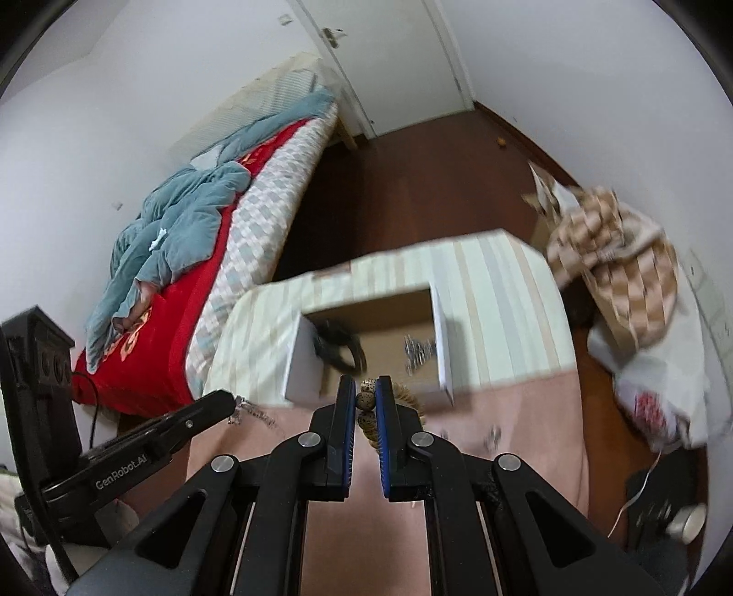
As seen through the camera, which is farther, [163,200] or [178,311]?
[163,200]

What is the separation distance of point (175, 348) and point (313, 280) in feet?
1.088

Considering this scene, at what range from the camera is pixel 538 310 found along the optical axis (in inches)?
11.71

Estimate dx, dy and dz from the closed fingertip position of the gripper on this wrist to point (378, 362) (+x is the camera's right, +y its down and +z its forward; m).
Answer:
(0.017, 0.028, 0.224)

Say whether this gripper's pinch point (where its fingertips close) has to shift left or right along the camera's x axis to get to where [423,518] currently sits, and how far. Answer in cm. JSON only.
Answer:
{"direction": "right", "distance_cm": 5.9}

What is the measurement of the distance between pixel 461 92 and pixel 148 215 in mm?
2232

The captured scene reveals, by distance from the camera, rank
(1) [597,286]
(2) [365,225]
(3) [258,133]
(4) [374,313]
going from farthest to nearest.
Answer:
(3) [258,133] → (2) [365,225] → (1) [597,286] → (4) [374,313]

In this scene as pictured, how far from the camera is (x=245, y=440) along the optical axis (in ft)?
1.187

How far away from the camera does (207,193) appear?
780mm

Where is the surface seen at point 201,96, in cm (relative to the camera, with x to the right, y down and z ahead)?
(-131.2, -173.4, 149.0)

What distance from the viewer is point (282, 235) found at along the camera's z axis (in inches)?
29.68

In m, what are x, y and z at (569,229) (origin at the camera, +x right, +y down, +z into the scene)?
(0.495, -0.199, 0.530)

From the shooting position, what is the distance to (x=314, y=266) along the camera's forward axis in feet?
4.204

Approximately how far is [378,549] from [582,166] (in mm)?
1254

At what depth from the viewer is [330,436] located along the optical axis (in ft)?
0.256

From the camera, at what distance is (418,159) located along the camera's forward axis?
1499mm

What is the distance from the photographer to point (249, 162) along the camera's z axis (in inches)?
50.21

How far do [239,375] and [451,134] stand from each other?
1.888 metres

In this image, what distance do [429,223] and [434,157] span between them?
62.8cm

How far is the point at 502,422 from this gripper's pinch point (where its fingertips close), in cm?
20.5

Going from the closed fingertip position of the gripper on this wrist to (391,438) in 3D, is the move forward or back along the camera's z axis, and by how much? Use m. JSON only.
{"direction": "back", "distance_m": 0.053}

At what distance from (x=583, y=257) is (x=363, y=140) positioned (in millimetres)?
2066

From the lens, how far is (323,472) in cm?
6.5

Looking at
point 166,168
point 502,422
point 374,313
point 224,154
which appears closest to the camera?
point 502,422

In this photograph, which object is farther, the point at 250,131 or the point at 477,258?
the point at 250,131

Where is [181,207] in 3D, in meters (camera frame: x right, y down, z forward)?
(-0.707, -0.400, 0.871)

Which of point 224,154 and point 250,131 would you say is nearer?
point 250,131
